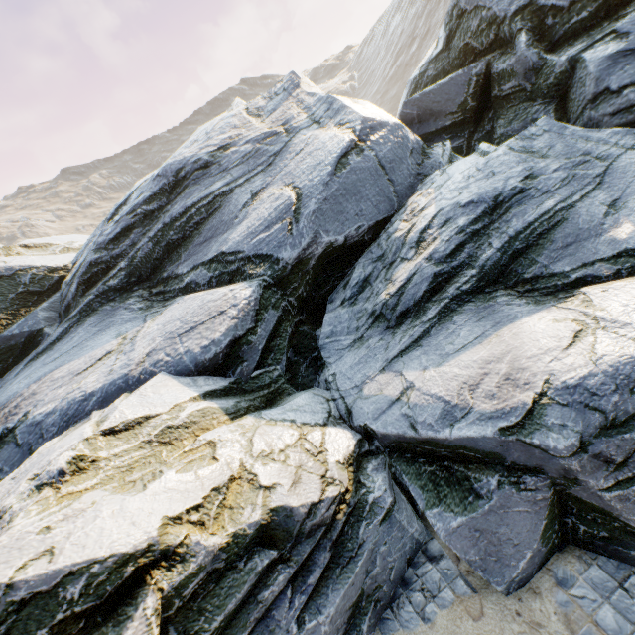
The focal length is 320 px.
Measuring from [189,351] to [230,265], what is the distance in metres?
2.64

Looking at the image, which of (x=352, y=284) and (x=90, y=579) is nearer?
(x=90, y=579)

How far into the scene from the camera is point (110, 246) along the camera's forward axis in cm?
1047

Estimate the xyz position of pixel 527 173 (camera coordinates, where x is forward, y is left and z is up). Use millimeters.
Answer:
(5523, -3651, 2511)

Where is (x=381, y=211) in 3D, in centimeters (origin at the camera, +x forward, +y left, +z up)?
(723, -146, 241)

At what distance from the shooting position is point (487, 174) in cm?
608

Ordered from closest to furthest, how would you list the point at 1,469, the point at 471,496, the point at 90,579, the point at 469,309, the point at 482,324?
1. the point at 90,579
2. the point at 471,496
3. the point at 482,324
4. the point at 469,309
5. the point at 1,469

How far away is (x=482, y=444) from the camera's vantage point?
3453mm

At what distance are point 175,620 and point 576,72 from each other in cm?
1179

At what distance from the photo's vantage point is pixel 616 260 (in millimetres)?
4016

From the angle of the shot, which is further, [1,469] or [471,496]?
[1,469]

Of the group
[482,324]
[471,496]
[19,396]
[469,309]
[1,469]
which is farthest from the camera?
[19,396]

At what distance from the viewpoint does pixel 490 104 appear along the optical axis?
33.3ft

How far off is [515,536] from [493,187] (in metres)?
5.22

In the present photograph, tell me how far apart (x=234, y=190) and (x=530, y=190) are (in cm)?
730

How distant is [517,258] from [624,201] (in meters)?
1.44

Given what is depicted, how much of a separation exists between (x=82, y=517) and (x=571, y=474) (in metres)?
4.81

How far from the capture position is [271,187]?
8.46 meters

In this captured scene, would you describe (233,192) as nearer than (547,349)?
No

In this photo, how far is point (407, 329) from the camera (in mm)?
5332

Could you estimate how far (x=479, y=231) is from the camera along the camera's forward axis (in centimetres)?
538

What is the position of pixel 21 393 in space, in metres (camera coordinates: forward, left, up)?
(7.77, 7.25, -1.86)

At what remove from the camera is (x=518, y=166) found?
5.75 metres
